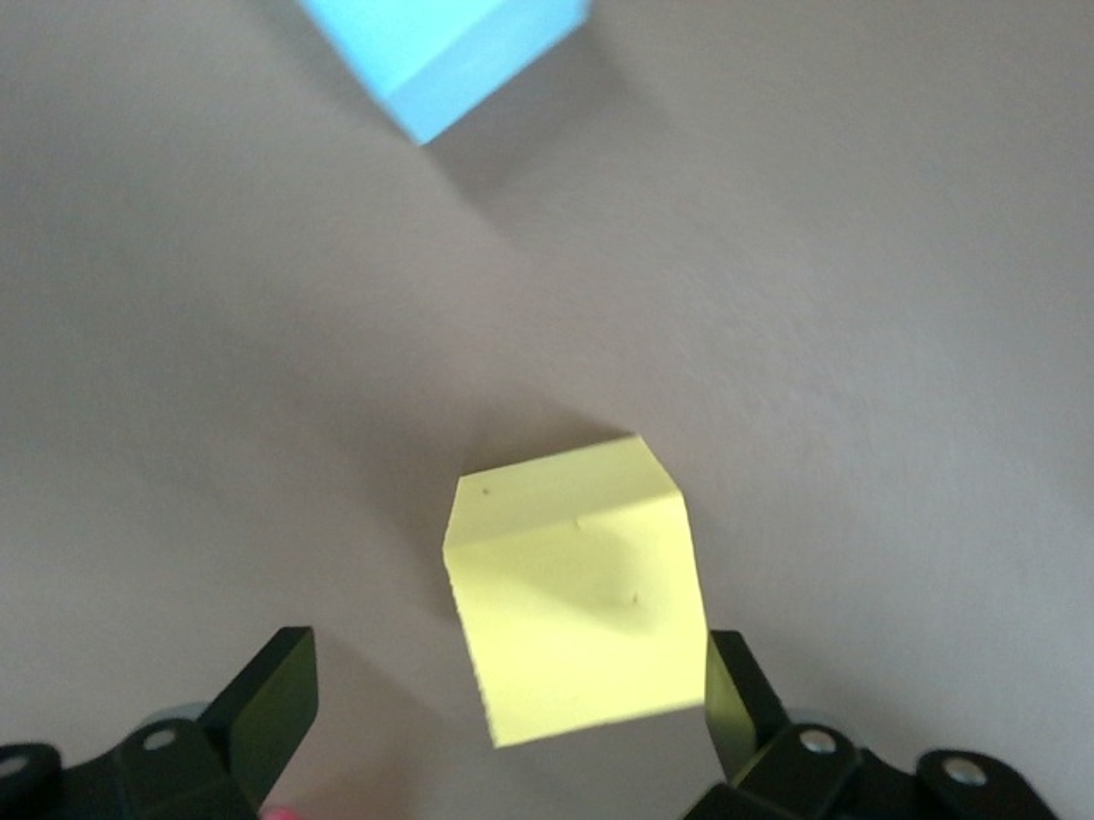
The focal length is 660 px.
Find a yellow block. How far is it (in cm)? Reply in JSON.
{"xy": [568, 547], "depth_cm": 16.5}
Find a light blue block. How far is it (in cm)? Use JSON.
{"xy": [431, 58], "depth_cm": 14.0}
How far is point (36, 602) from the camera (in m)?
0.225
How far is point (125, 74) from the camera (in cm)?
19.1
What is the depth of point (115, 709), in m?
0.235
